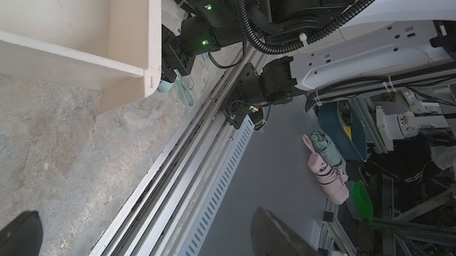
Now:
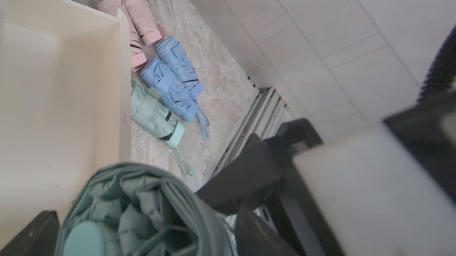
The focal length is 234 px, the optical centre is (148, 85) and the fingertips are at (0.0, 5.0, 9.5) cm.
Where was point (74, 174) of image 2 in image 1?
[87, 21]
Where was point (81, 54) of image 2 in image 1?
out of view
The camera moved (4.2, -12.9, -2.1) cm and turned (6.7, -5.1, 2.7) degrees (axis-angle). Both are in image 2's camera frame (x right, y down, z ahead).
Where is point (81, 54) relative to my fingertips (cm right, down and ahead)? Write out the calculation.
Same point in image 1: out of view, so can't triangulate
Estimated depth ≈ 31.7 cm
Right of the camera ≈ -9.0 cm
Down from the camera ≈ -4.0 cm
From the fingertips = (right, down, depth) − fingertips = (-9.0, -4.0, 31.7) − (0.0, 5.0, 9.5) = (-9.0, -9.0, 22.2) cm
Between the fingers? no
